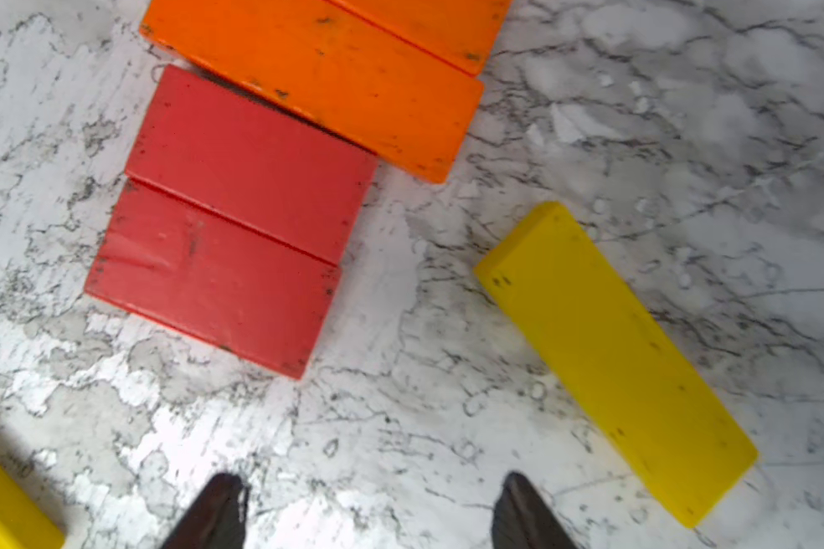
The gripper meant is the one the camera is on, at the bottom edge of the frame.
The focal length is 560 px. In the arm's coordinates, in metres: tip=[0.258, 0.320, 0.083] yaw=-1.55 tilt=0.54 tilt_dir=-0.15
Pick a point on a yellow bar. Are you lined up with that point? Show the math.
Yellow bar: pixel (613, 361)
Where the gripper would land: (353, 399)
Gap right in the picture ≈ 0.071 m
Gap up in the picture ≈ 0.012 m
Picture right, in the arm's axes = (cos(yaw), sin(yaw)) = (cos(-1.55), sin(-1.55)) = (0.021, -1.000)
Picture up, in the arm's axes = (-sin(yaw), cos(yaw)) = (1.000, 0.021)
Move = gap right × picture right + gap up × picture up = 0.071 × (0.021, -1.000) + 0.012 × (1.000, 0.021) = (0.013, -0.071) m
Goal = tip + move = (0.258, 0.320) + (0.013, -0.071) = (0.271, 0.249) m
Length of the move = √(0.013² + (-0.071)²) = 0.072 m
Lined up (within 0.02 m)? 0.072 ≥ 0.02, so no
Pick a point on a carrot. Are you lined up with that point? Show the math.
Carrot: pixel (328, 36)
Where the gripper would land: (353, 399)
Gap right in the picture ≈ -0.008 m
Gap up in the picture ≈ 0.094 m
Picture right, in the arm's axes = (cos(yaw), sin(yaw)) = (cos(-1.55), sin(-1.55)) = (0.021, -1.000)
Picture up, in the arm's axes = (-sin(yaw), cos(yaw)) = (1.000, 0.021)
Move = gap right × picture right + gap up × picture up = -0.008 × (0.021, -1.000) + 0.094 × (1.000, 0.021) = (0.094, 0.010) m
Goal = tip + move = (0.258, 0.320) + (0.094, 0.010) = (0.352, 0.330) m
Length of the move = √(0.094² + 0.010²) = 0.095 m
Lined up (within 0.02 m)? 0.095 ≥ 0.02, so no
